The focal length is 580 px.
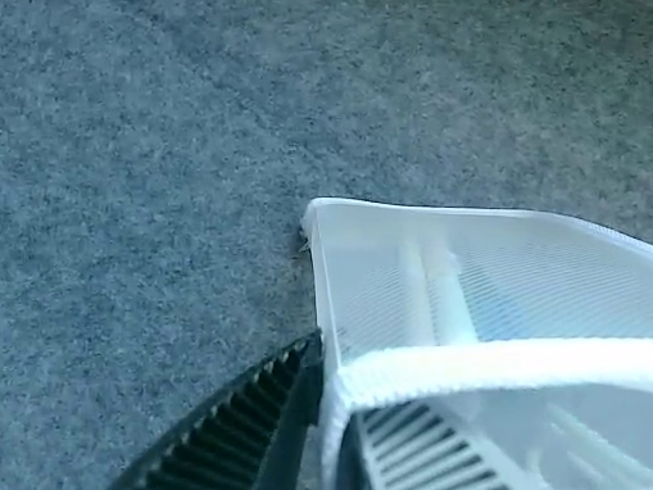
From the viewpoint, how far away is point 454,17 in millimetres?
342

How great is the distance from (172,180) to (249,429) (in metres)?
0.23

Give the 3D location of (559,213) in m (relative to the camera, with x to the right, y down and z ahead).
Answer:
(0.122, -0.016, 0.302)

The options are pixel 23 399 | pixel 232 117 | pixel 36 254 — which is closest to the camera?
pixel 23 399

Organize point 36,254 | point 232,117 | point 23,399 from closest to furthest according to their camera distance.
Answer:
point 23,399 < point 36,254 < point 232,117

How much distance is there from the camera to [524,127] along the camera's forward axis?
31.9 centimetres

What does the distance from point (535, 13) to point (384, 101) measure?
108mm

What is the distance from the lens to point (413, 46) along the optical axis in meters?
0.34

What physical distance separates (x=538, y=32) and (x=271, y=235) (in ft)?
0.64

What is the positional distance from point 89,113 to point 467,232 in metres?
0.21

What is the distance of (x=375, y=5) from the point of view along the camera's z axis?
34.5 centimetres

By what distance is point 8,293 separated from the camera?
0.29 m

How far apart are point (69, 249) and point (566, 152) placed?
0.27 metres

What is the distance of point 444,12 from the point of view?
1.126ft

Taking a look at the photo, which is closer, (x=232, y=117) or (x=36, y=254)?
(x=36, y=254)

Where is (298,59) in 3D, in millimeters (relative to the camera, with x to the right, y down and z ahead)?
(-16, -105, 333)

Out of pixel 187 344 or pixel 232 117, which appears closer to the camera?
pixel 187 344

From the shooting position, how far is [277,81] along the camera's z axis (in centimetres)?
32.8

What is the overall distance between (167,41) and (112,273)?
0.14 m

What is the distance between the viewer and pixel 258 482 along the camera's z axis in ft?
0.29

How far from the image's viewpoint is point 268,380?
119 millimetres

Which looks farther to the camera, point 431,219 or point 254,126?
point 254,126

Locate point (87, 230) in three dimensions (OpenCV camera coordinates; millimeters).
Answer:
(-122, -7, 300)
